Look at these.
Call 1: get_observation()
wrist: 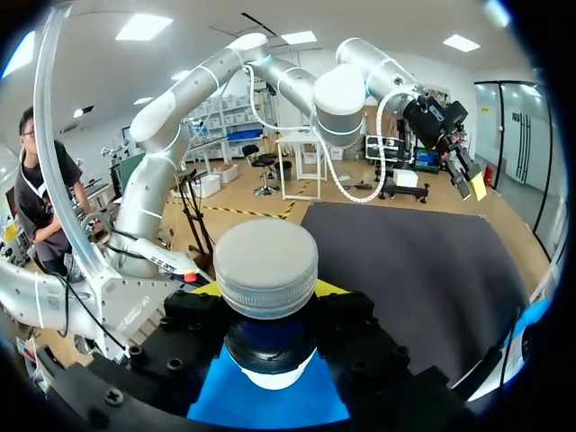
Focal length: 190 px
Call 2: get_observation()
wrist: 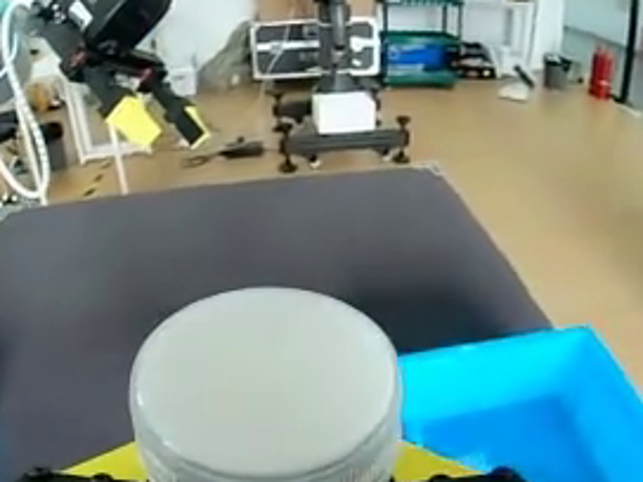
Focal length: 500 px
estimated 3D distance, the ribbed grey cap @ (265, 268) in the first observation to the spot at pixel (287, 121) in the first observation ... 4284mm.
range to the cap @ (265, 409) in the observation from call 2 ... 68mm.
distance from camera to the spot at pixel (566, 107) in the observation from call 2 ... 3403mm.
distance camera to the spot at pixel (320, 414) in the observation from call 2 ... 69mm.
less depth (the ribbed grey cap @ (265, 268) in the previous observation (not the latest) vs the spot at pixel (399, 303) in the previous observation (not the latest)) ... The ribbed grey cap @ (265, 268) in the previous observation (not the latest).
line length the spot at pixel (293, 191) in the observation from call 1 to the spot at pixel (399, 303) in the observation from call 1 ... 2298mm.
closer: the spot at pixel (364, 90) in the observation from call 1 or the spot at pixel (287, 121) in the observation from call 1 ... The spot at pixel (364, 90) in the observation from call 1.
